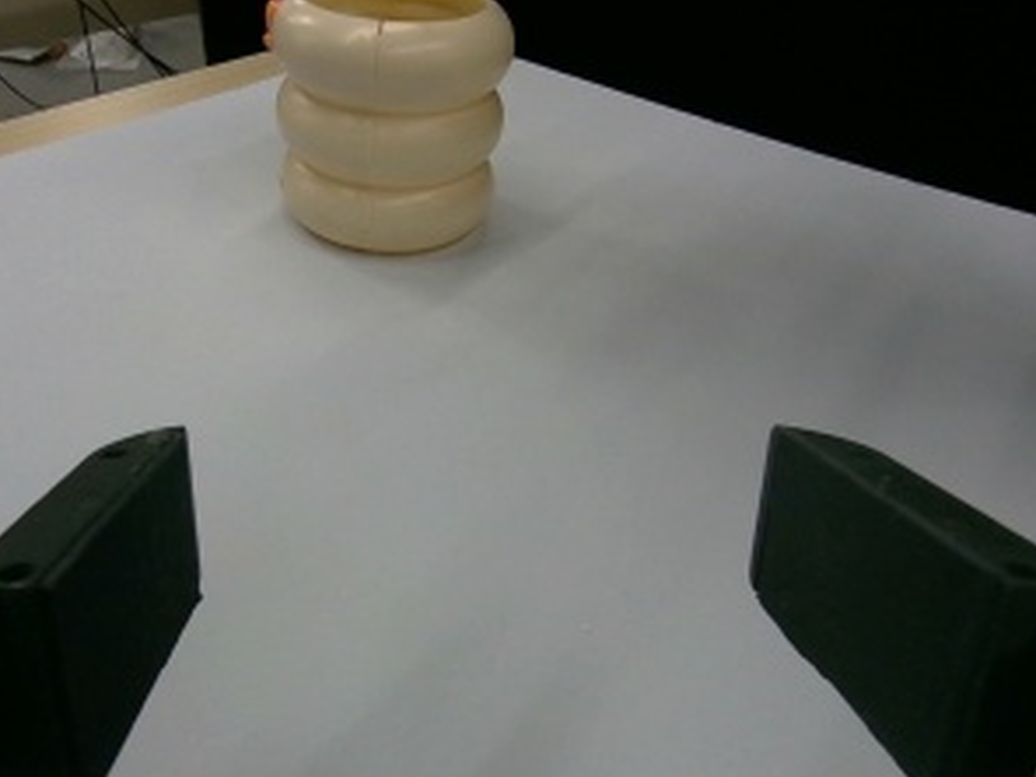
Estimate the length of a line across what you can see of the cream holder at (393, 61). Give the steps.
True size ≈ 9.5 cm
Opposite edges: (281, 124), (502, 124)
Size in the image = 502 − 281 = 221 px
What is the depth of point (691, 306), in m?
0.34
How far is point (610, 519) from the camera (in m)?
0.24
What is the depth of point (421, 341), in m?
0.31
